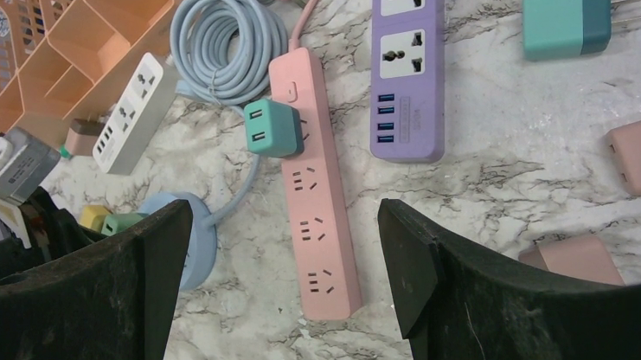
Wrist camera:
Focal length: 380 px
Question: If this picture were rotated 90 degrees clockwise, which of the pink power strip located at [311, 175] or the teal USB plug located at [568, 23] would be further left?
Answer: the pink power strip

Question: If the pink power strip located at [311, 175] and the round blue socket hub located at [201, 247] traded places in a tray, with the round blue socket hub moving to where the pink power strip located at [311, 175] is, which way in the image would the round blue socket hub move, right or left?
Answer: right

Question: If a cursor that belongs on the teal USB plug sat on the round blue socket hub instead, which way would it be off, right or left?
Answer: left

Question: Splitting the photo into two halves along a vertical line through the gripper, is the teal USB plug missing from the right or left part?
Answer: left

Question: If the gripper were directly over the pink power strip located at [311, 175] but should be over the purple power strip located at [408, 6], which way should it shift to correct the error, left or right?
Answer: right

